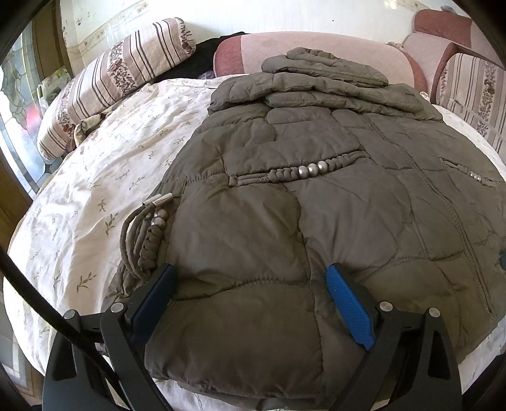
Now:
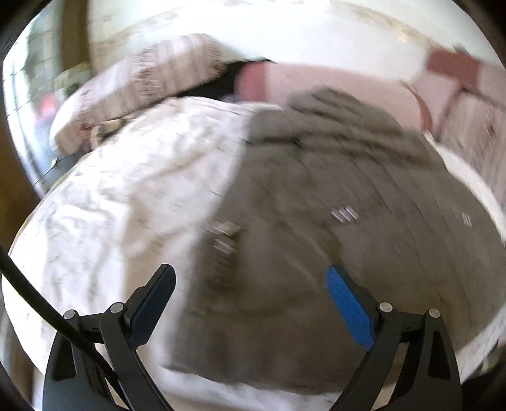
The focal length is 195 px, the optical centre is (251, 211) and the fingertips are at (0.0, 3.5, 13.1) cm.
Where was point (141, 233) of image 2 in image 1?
[97, 216]
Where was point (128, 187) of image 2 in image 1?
[96, 175]
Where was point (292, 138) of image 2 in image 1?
[258, 98]
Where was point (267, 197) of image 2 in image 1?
[219, 160]
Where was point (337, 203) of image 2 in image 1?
[307, 159]
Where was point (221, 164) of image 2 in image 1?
[186, 137]
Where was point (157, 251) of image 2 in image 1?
[108, 231]
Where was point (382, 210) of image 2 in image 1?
[367, 164]
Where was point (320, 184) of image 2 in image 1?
[285, 140]
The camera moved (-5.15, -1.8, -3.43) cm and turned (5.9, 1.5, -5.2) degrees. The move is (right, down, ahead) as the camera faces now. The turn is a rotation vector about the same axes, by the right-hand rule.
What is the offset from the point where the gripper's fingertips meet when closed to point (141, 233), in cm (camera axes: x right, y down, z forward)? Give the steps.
In image 1: (97, 216)
Lens distortion: too large to triangulate
Depth by eye ≈ 20.0 cm
Right of the camera ≈ -12.9 cm
Down from the camera ≈ 2.5 cm
From the fingertips = (right, down, depth) - fingertips = (-12.9, 2.5, 20.0) - (0.0, 3.5, 13.1) = (-12.9, -1.0, 6.9) cm
Between the fingers? no
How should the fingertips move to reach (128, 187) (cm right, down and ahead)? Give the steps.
In image 1: (96, 175)
Lens distortion: too large to triangulate
Depth by eye ≈ 28.0 cm
Right of the camera ≈ -20.9 cm
Down from the camera ≈ -4.0 cm
From the fingertips = (right, down, depth) - fingertips = (-20.9, -4.0, 28.0) - (0.0, 3.5, 13.1) = (-20.9, -7.5, 14.9) cm
Between the fingers? no
